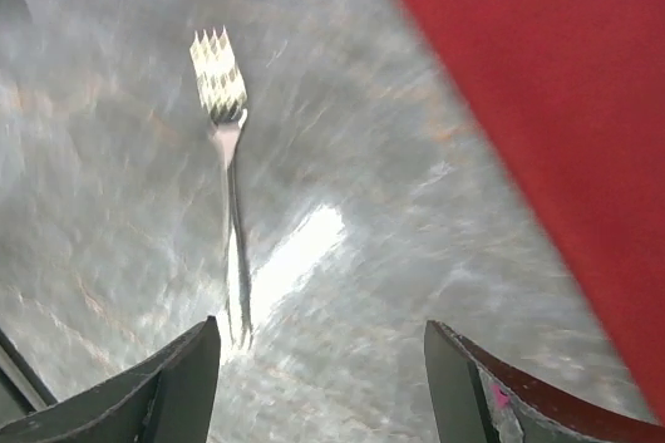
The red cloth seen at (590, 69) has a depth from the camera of 27 centimeters.
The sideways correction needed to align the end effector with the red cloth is 15 centimeters to the right.
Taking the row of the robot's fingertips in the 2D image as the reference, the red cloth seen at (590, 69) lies above it.
